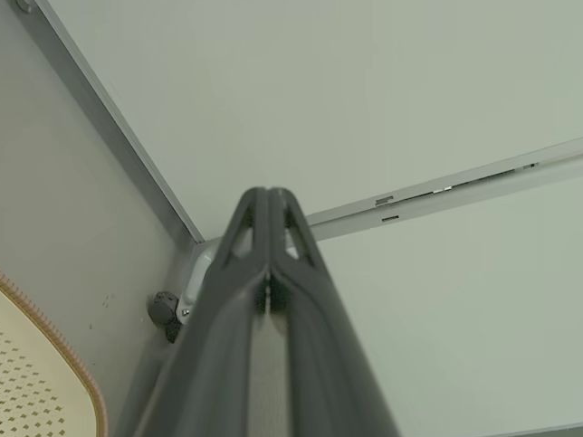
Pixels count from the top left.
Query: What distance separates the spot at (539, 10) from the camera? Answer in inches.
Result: That's 26.7 inches.
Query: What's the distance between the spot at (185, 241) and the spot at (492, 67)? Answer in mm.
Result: Close to 727 millimetres.
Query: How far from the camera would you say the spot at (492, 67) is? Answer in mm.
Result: Roughly 738 millimetres.
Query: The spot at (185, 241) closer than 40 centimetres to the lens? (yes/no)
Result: No
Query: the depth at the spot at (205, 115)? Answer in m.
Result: Maybe 0.798 metres.
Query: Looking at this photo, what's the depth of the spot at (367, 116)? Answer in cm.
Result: It's 79.7 centimetres away.
